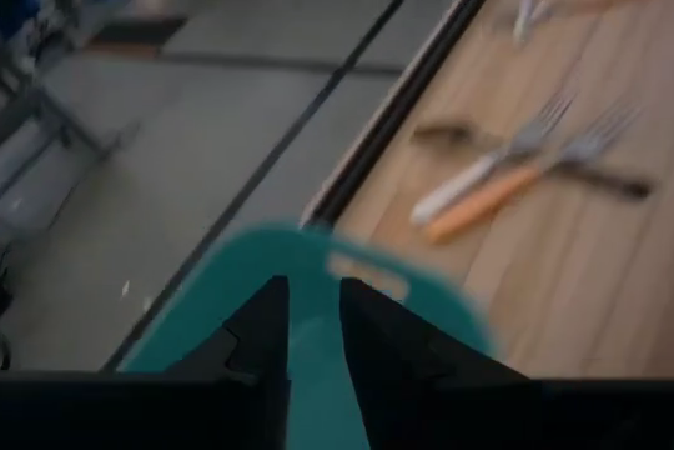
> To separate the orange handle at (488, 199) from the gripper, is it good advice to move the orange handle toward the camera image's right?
yes
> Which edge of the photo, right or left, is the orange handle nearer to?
right
